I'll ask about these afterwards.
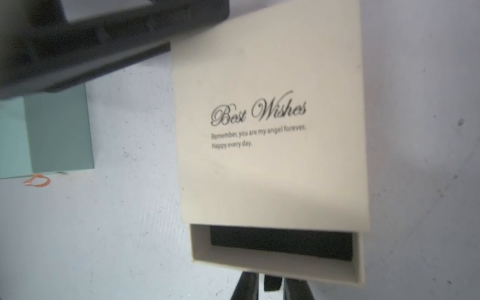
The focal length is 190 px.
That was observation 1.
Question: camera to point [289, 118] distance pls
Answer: 2.8 inches

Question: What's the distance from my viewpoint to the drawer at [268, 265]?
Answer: 3.1 inches

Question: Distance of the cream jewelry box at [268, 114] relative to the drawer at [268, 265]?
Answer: 2.3 inches

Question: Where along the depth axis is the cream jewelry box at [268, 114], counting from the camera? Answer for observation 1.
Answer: 2.9 inches

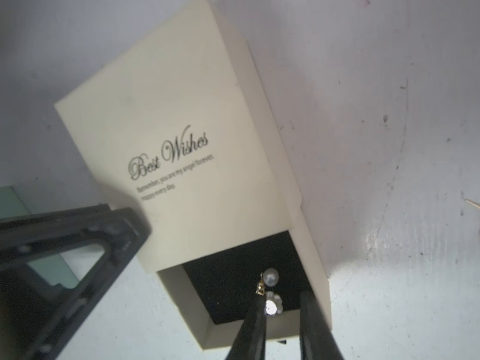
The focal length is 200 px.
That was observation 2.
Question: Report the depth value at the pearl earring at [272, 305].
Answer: 4.6 inches

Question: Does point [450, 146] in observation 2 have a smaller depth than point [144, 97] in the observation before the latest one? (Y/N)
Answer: Y

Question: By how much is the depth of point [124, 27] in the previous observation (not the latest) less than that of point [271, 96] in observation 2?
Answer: 1.2 inches

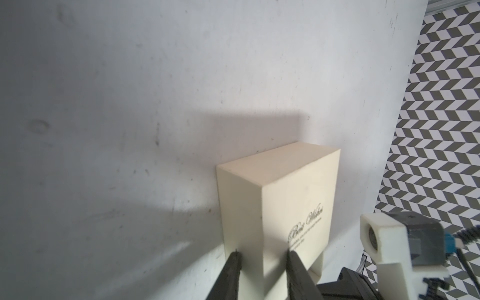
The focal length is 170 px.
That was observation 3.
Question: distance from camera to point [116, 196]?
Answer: 2.5 inches

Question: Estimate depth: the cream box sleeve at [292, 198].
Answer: 3.3 inches

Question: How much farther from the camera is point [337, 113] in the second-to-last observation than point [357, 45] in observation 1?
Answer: 1.1 inches

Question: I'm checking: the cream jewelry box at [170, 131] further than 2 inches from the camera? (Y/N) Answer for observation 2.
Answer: Y

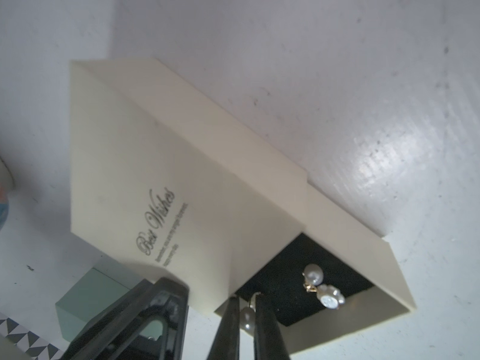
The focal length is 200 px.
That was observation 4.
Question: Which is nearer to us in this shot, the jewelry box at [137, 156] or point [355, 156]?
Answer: the jewelry box at [137, 156]

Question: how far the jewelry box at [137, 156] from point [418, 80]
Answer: 3.6 inches

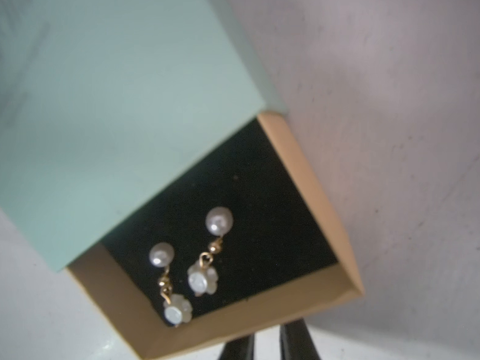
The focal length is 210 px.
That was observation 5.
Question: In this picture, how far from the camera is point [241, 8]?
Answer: 2.5 inches

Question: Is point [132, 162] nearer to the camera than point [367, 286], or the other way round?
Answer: point [132, 162]

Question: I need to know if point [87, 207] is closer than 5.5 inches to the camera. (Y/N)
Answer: Y

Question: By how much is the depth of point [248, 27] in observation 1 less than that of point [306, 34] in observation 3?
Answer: 1.7 inches

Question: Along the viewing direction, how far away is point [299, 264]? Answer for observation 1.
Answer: 3.1 inches

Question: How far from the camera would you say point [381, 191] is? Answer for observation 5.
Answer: 2.8 inches

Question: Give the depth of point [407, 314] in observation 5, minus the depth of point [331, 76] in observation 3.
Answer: -3.2 inches

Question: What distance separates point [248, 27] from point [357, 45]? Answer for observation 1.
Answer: 1.7 inches

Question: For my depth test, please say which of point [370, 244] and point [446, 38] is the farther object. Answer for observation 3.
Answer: point [446, 38]

